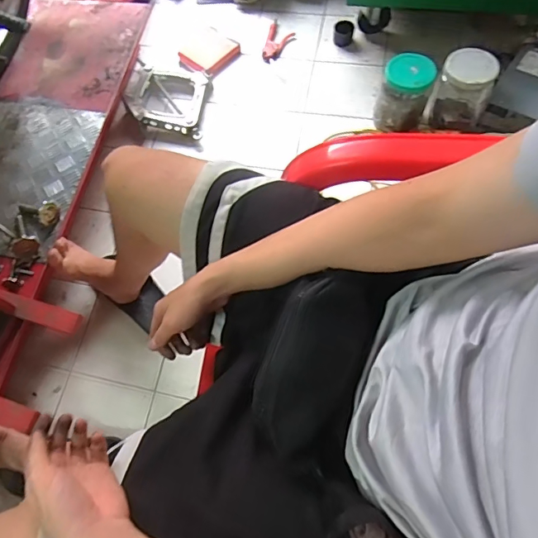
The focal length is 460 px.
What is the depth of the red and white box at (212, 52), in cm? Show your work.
Opposite edges: (184, 38), (228, 64)
Actual size ≈ 15.6 cm
Size in the image = √((228 − 184)² + (64 − 38)²) = 51 px
Depth = focal length × actual size / size in the image = 460 × 15.6 / 51 = 140.7 cm
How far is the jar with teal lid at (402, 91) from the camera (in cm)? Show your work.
Opposite edges: (416, 52), (395, 131)
Actual size ≈ 20.3 cm
Size in the image = √((416 − 395)² + (131 − 52)²) = 82 px
Depth = focal length × actual size / size in the image = 460 × 20.3 / 82 = 113.9 cm
